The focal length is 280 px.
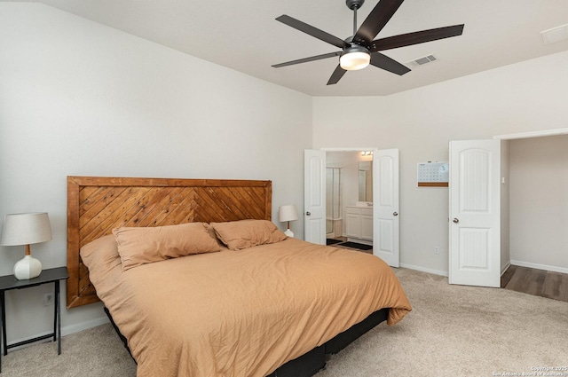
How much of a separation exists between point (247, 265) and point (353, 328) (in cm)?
98

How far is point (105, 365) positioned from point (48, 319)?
0.91 metres

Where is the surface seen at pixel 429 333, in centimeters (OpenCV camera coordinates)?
(138, 137, 266)

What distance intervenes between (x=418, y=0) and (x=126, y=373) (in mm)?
3796

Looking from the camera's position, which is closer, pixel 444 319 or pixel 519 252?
pixel 444 319

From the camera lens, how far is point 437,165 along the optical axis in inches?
177

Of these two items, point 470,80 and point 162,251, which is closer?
point 162,251

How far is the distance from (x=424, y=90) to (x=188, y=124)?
3731 mm

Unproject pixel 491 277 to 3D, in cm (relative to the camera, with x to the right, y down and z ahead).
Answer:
(287, 123, 392)

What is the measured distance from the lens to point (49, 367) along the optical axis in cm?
220

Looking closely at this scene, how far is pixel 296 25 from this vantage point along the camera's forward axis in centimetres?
191

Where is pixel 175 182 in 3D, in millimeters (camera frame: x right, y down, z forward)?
(-1278, -73, 3322)

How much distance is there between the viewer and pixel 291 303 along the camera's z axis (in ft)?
5.78

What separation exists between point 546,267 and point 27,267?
689cm

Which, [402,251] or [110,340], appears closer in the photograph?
[110,340]

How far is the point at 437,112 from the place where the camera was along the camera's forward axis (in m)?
4.49

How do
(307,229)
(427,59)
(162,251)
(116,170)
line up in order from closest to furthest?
1. (162,251)
2. (116,170)
3. (427,59)
4. (307,229)

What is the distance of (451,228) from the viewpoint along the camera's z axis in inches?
162

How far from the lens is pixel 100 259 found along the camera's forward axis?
8.02ft

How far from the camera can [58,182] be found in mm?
2676

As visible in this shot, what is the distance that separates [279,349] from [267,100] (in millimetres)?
3609

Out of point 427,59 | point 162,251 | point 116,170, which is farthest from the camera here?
point 427,59

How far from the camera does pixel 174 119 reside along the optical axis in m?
3.41
